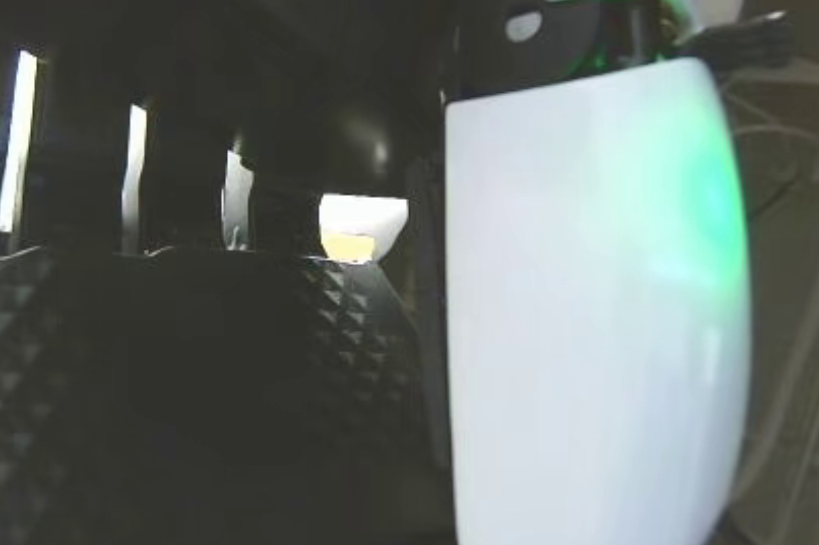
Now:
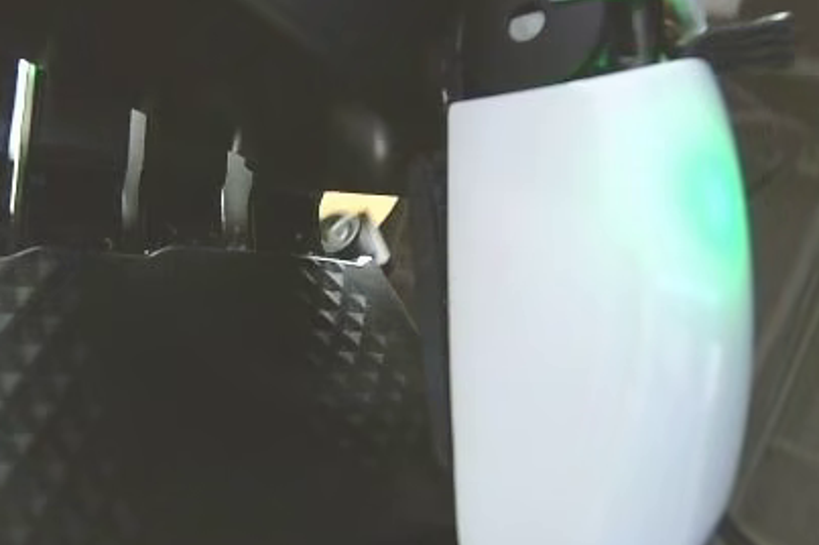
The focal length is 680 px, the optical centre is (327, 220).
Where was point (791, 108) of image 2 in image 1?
[802, 118]
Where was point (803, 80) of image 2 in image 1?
[812, 88]
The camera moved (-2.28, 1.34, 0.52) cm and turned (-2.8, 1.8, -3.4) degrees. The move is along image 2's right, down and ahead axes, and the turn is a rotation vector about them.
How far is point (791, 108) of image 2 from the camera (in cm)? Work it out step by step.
Same point in image 1: (802, 118)
Lens distortion: too large to triangulate
Depth ≈ 174.6 cm
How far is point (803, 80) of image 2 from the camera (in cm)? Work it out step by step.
Same point in image 1: (812, 88)
Lens distortion: too large to triangulate
Depth ≈ 170.7 cm
